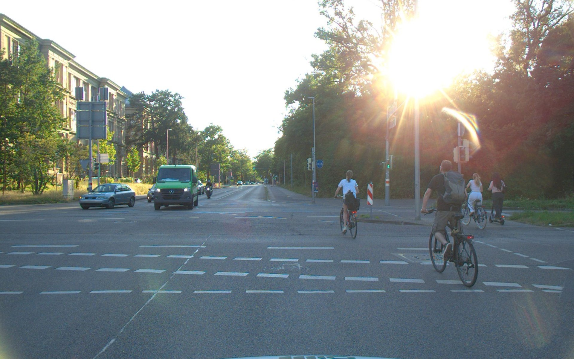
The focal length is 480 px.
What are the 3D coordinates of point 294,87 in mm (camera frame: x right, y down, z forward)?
(332, -9420, 53355)

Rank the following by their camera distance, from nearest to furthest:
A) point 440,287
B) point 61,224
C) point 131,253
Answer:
point 440,287, point 131,253, point 61,224

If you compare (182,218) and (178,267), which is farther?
(182,218)

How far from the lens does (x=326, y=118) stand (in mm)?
47437

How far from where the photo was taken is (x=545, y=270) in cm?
841

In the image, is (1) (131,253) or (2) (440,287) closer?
(2) (440,287)

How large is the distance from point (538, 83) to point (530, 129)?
305 cm

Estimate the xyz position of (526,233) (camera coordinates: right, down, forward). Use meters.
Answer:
(6.92, 1.61, 14.22)

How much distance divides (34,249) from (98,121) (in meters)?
26.1

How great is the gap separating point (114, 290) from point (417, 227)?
1116 centimetres

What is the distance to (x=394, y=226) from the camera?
16.2 metres

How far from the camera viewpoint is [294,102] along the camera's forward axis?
50765 millimetres

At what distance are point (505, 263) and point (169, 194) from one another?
61.7 feet

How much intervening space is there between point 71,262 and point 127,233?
521 cm

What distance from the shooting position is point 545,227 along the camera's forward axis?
16.0m

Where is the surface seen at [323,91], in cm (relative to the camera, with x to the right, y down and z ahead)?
(300, -766, 4541)

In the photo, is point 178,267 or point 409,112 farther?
point 409,112

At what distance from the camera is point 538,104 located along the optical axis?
3330 cm

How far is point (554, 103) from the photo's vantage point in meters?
32.3

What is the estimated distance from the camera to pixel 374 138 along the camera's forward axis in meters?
37.6

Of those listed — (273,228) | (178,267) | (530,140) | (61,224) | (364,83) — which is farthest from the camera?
(364,83)

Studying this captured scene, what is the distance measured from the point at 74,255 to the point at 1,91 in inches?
1335

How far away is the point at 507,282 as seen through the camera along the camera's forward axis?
24.2ft
